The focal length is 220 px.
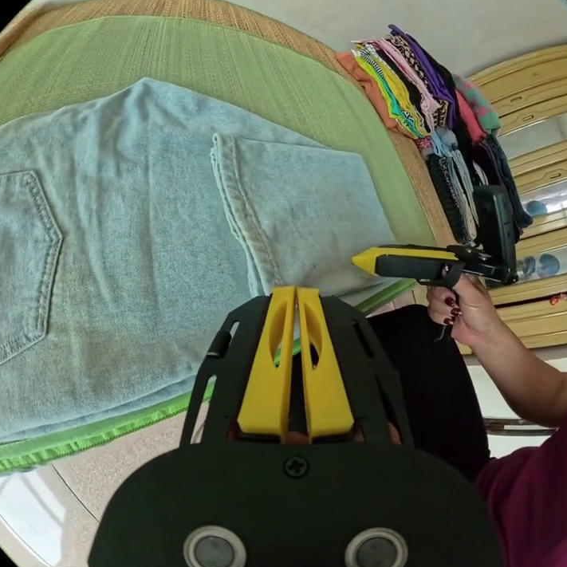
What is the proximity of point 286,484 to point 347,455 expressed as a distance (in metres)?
0.017

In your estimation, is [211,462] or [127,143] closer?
[211,462]

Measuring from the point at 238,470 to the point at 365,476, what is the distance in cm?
3.2

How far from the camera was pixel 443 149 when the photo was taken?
1.066m

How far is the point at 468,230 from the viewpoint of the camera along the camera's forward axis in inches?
41.98

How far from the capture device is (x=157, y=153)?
11.04 inches

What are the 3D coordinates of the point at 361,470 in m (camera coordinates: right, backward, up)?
(0.019, -0.042, -0.047)

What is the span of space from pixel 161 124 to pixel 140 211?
0.162 m

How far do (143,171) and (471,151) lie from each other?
1.686m

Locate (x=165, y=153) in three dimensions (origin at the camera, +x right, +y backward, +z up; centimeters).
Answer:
(-18.2, -28.8, 20.0)

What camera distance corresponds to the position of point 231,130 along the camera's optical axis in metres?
0.359

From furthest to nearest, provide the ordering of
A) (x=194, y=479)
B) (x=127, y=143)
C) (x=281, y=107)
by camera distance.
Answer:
(x=281, y=107), (x=127, y=143), (x=194, y=479)

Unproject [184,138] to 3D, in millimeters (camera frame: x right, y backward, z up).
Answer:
(-163, -307, 238)

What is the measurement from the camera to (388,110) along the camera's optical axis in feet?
2.827

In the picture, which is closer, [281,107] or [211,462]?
[211,462]

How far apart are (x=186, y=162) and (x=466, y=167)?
1.536m

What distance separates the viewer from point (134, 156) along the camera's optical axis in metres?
0.260

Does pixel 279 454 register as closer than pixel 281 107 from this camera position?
Yes

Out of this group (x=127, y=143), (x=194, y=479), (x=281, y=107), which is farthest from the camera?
(x=281, y=107)

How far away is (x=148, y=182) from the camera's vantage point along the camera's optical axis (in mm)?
271

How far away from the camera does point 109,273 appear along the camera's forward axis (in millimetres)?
226

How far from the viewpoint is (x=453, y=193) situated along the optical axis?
1083 millimetres
